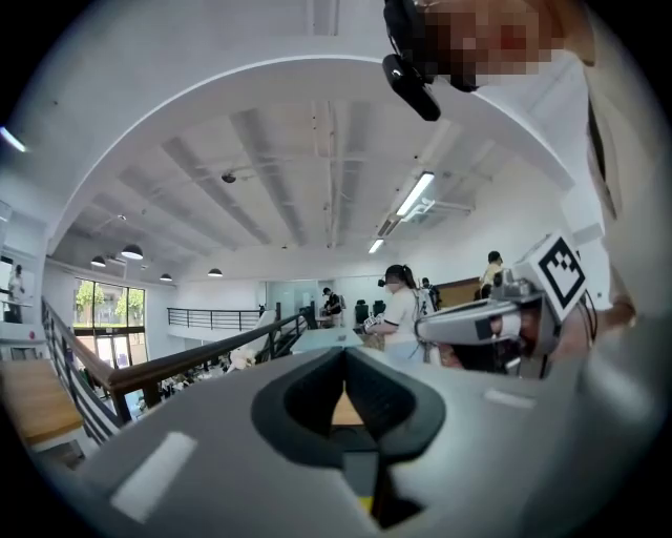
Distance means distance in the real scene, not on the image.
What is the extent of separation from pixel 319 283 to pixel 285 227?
7.789 ft

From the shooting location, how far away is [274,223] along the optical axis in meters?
4.712

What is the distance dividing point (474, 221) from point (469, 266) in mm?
1000

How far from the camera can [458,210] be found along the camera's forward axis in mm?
2773

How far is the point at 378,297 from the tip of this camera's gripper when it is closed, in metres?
5.997

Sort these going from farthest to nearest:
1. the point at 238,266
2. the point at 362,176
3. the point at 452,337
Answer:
the point at 238,266, the point at 362,176, the point at 452,337

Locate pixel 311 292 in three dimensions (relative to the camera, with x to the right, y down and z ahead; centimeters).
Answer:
(-102.4, 92.9, 584.8)

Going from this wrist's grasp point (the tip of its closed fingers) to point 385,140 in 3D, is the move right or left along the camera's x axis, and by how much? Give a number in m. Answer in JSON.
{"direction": "right", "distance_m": 0.722}

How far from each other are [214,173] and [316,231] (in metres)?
3.701

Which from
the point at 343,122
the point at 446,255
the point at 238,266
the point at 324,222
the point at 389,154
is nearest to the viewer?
the point at 343,122

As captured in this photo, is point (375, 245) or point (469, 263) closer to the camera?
point (469, 263)

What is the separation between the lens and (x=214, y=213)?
3601 millimetres

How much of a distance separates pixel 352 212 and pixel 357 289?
113.30 inches

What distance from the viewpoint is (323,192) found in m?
3.411

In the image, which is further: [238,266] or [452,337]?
[238,266]

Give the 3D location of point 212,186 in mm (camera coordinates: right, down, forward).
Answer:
(-2772, -1797, 2714)

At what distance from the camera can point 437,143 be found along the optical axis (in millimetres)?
1698

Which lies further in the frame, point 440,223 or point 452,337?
point 440,223

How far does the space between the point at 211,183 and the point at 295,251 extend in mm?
3696

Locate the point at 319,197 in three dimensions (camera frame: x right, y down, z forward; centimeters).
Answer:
(-44.8, -168.6, 355.4)

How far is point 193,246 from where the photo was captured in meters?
4.713

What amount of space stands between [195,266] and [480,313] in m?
7.894

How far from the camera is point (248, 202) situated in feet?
11.475

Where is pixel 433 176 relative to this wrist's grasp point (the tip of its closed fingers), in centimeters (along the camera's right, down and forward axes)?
(139.5, -142.2, 184.5)

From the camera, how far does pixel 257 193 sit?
3.256m

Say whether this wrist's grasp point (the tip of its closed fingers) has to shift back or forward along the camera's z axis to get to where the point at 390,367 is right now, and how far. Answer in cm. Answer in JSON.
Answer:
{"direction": "back", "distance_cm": 3.6}

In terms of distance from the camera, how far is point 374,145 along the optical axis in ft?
6.939
